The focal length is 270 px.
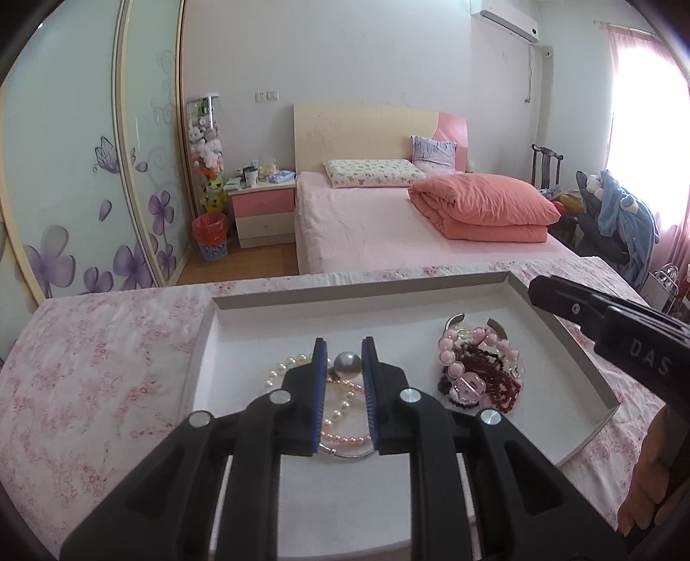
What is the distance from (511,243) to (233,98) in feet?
6.773

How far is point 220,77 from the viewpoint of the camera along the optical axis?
54.30 inches

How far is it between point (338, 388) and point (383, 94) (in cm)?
220.6

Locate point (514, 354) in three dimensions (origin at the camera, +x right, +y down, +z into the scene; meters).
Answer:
(0.147, 0.063, 0.189)

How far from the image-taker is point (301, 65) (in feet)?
4.820

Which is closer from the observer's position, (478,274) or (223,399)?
(223,399)

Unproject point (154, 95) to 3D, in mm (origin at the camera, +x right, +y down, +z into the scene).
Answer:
(-1183, -1157, 1007)

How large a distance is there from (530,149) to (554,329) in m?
3.111

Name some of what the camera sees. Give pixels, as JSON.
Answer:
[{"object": "white tray", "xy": [595, 371]}, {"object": "floral worktop", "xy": [95, 371]}]

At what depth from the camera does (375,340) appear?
0.749 feet

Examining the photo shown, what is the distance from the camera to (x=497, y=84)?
170.5 cm

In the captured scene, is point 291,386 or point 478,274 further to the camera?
point 478,274

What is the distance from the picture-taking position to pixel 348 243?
3.392 feet

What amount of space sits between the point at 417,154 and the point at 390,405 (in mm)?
2162

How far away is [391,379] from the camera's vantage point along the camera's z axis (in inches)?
3.30

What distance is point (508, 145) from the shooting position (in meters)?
2.101

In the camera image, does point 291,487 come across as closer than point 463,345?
Yes

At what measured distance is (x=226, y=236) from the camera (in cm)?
174.8
